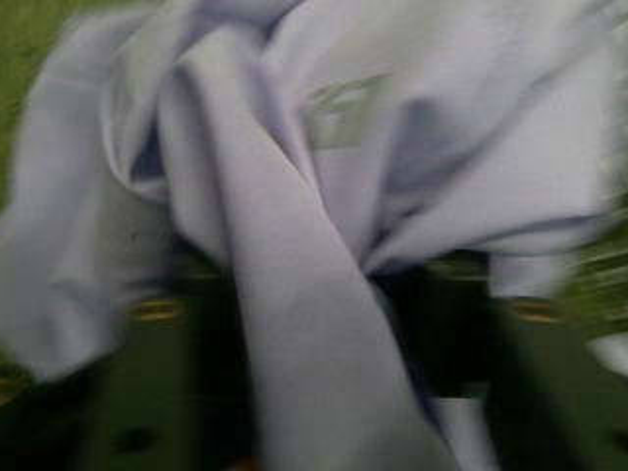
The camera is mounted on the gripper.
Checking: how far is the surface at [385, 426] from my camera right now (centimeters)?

7.1

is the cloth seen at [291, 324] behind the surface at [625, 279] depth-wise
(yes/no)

No.

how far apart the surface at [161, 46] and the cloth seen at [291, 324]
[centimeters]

7.9

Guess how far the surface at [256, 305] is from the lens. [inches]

3.0

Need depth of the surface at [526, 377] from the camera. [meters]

0.063

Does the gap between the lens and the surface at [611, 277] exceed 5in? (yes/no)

Yes.

